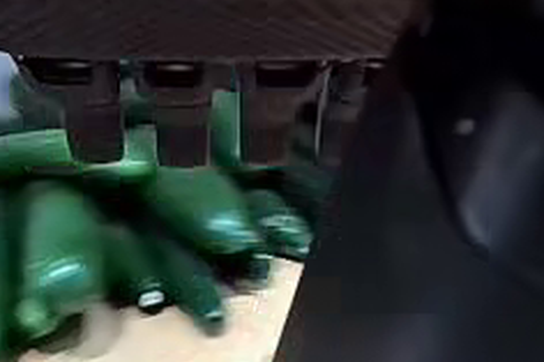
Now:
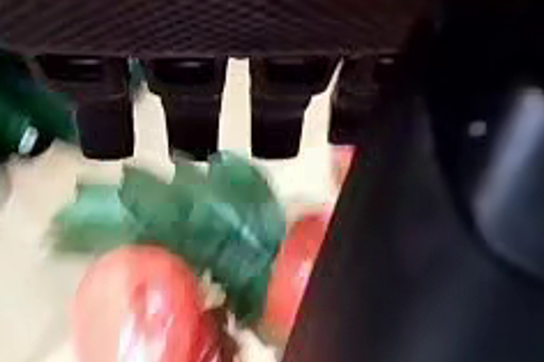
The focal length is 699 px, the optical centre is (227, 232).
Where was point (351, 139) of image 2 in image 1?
on the gripper
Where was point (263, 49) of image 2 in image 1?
on the gripper
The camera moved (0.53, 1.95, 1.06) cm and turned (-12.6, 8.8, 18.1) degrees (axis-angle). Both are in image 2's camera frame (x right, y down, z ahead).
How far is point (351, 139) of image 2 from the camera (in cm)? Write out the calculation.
Match in image 1: it moves with the camera, so can't triangulate
Depth by eye: about 12.4 cm
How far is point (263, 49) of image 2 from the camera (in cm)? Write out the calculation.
Match in image 1: it moves with the camera, so can't triangulate
Depth by eye: about 8.0 cm
